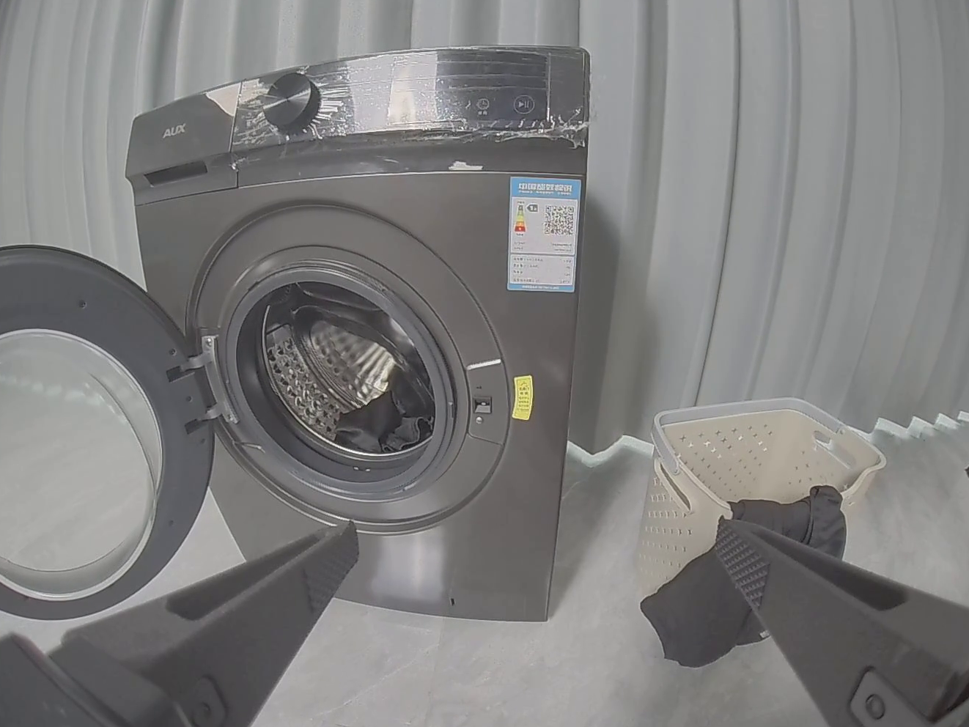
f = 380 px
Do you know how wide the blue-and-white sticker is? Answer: 6.7 centimeters
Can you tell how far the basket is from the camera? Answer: 71.9 centimeters
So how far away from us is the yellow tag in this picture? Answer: 41.7 centimeters
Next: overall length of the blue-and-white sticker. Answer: 11.0 centimeters
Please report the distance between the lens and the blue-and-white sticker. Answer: 35.3 centimeters
